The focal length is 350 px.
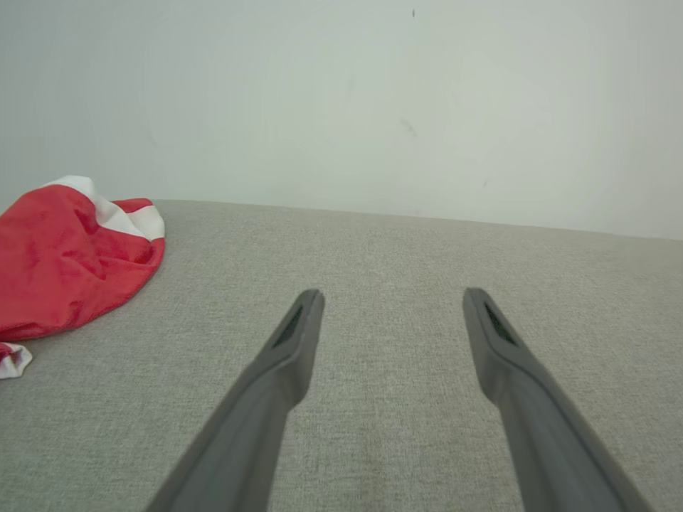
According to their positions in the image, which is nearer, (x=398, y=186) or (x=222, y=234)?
(x=222, y=234)

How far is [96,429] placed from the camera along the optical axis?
191 millimetres

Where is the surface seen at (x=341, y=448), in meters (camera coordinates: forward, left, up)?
(0.184, 0.000, -0.099)

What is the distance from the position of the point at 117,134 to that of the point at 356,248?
50.2 centimetres

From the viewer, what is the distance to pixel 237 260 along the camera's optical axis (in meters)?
0.322

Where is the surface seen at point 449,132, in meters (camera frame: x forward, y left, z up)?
(0.585, -0.186, 0.215)

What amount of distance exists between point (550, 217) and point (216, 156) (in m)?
0.641

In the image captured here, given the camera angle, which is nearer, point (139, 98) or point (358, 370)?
point (358, 370)

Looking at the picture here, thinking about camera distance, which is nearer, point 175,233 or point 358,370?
point 358,370

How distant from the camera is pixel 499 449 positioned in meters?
0.183

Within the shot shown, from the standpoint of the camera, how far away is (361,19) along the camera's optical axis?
50.5 centimetres

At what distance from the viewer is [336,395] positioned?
0.207 meters

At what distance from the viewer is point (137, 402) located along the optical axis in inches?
8.00

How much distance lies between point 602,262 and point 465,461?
0.305m

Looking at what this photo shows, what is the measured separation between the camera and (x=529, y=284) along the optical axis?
305 mm

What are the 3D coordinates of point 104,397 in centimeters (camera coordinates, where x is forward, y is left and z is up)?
(20.6, 13.0, -7.7)

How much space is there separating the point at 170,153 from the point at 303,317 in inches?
24.78

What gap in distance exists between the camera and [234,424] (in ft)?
0.211

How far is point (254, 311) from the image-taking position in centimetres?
26.4

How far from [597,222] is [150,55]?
857mm

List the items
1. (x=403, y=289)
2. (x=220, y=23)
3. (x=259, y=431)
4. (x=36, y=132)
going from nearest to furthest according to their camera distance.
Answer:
(x=259, y=431) < (x=403, y=289) < (x=220, y=23) < (x=36, y=132)

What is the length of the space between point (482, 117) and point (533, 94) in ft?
0.309

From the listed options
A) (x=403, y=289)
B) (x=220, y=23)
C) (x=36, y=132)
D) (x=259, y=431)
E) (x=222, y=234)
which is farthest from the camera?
(x=36, y=132)
